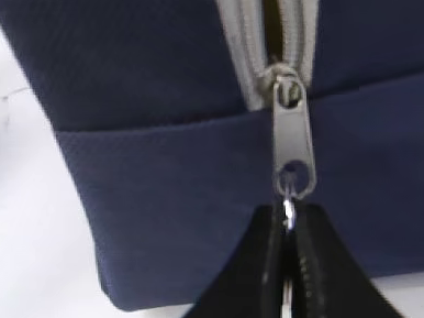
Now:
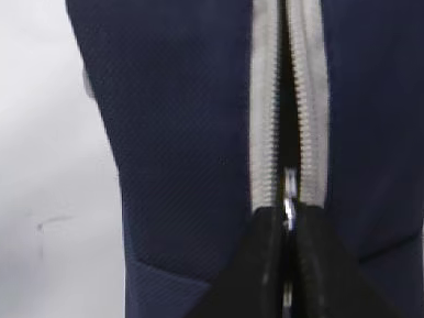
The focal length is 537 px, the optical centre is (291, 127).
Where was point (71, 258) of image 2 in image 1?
[43, 128]
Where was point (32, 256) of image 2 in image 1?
out of view
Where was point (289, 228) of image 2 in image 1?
on the gripper
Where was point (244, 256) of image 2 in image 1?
on the gripper
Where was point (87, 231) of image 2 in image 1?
hidden
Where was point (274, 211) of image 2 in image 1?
on the gripper
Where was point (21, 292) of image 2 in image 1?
out of view
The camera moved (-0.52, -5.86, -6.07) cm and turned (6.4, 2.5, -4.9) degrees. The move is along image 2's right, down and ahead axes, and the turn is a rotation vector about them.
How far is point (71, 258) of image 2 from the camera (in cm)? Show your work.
In image 1: (43, 128)
Lens distortion: small
With the camera's turn undone = (43, 128) rotated by (-6.4, -2.5, 4.9) degrees = (11, 166)
Shift in y = 166 - 258 = -92 px
Pixels from centre = 166 - 127 = 39 px
Depth = (focal length · move down - pixels from centre · move ahead) / shift = (537 · (-5.86) - 39 · (-6.07)) / (-92) = (-3146.82 - (-236.73)) / (-92) = -2910.09 / (-92) = 31.6 cm
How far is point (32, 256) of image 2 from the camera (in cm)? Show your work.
In image 1: out of view, so can't triangulate
Depth by eye ≈ 32.6 cm
